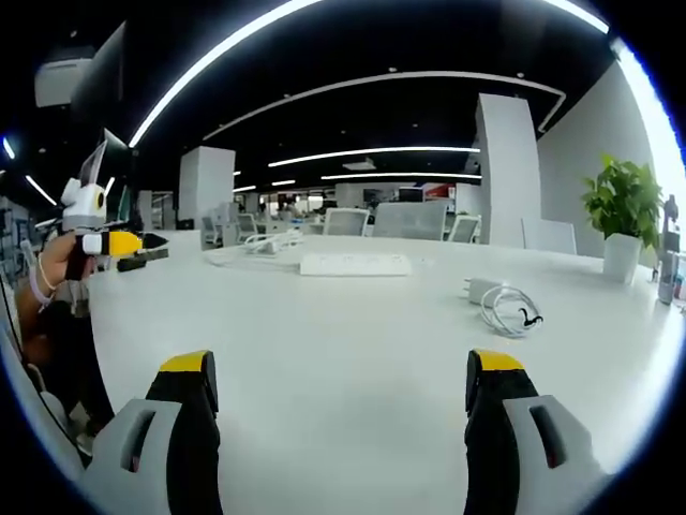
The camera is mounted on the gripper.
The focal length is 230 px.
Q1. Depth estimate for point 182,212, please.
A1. Roughly 414 cm.

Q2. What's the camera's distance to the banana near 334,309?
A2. The camera can't see the banana from here.

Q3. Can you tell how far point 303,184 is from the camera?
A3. That's 476 cm.

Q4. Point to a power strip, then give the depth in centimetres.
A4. 355,264, 40 cm

